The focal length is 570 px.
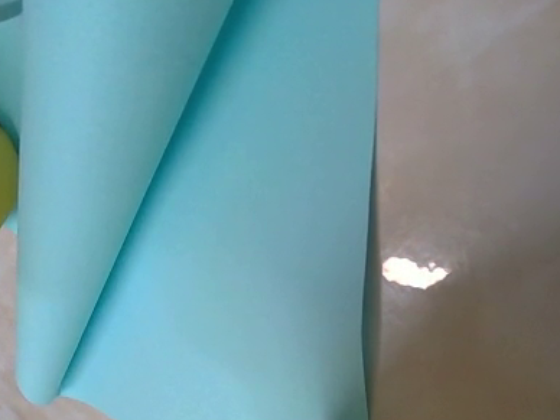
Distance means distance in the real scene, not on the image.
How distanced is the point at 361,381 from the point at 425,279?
22mm

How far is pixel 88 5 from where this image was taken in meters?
0.07

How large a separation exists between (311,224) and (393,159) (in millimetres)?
17

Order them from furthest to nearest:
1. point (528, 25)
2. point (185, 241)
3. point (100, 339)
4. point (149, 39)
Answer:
point (100, 339) > point (185, 241) > point (149, 39) > point (528, 25)

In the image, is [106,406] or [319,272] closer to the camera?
[319,272]

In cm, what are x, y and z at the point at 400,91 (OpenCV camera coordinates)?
(1.4, -1.3, 6.5)

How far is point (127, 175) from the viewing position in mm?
92

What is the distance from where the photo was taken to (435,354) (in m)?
0.07

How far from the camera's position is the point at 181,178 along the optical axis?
3.69 inches

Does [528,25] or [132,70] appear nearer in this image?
[528,25]

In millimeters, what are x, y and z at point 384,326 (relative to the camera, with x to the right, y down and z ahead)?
(14, 16, 76)

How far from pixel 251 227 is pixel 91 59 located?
0.03 metres

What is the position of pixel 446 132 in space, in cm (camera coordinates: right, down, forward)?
(1.9, -0.9, 6.2)

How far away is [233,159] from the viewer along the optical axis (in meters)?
0.09

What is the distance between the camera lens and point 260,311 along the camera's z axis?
0.300 ft

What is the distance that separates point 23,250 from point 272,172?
5.6 centimetres

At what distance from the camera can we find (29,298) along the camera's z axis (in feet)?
0.38

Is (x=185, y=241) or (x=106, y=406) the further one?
(x=106, y=406)

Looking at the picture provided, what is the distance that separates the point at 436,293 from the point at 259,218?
1.15 inches

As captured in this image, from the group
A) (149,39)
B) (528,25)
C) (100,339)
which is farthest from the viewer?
(100,339)

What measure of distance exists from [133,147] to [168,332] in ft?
0.14

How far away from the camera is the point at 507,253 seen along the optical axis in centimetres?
6.1

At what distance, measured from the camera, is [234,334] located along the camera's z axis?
0.10 m
